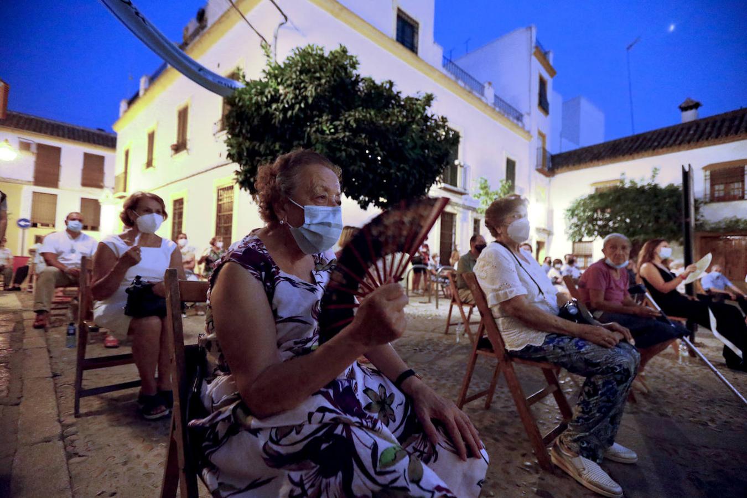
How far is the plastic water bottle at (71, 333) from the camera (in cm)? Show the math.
Endpoints: (71, 321), (70, 347)
True span ≈ 26.2 cm
Span in the image = √((71 − 70)² + (347 − 321)²) = 26 px
Focal length ≈ 350 px
Depth = focal length × true span / span in the image = 350 × 26.2 / 26 = 352.7 cm
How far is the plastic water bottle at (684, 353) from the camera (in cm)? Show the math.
Endpoints: (681, 340), (681, 363)
True span ≈ 27.7 cm
Span in the image = 363 − 340 = 23 px
Depth = focal length × true span / span in the image = 350 × 27.7 / 23 = 421.5 cm
